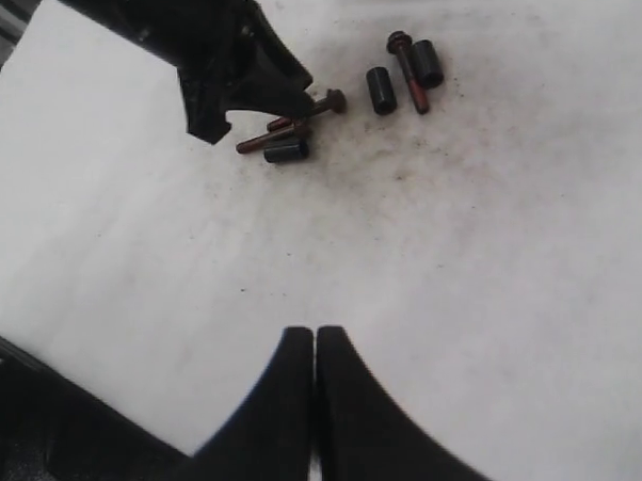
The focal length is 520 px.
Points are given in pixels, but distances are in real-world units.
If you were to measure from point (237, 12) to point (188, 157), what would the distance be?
0.668 feet

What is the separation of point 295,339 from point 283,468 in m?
0.042

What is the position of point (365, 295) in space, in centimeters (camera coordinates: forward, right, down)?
(36.4, 3.1, 3.8)

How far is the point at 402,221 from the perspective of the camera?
37.0 cm

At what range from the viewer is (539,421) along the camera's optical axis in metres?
0.292

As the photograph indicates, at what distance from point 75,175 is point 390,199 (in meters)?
0.377

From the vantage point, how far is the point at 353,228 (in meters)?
0.386

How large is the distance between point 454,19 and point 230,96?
197mm

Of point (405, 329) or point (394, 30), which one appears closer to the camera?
point (405, 329)

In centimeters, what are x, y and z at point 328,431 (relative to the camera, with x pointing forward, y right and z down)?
(8.4, 0.1, 3.0)

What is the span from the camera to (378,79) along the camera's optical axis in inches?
15.75

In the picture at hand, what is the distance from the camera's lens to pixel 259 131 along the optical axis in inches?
18.26

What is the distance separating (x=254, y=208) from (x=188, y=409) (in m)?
0.164

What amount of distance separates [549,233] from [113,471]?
0.358 m

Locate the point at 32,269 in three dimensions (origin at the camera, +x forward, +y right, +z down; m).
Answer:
(0.549, -0.303, 0.030)

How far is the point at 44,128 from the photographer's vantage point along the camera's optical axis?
63.4cm

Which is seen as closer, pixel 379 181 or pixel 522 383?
pixel 522 383

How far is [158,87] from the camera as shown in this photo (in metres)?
0.554

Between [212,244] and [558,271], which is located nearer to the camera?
[558,271]

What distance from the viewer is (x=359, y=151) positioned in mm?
406

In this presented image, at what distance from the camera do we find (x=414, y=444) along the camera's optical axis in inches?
2.87

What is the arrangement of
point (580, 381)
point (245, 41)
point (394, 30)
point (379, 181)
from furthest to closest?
point (394, 30)
point (379, 181)
point (245, 41)
point (580, 381)

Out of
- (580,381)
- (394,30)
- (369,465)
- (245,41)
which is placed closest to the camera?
(369,465)
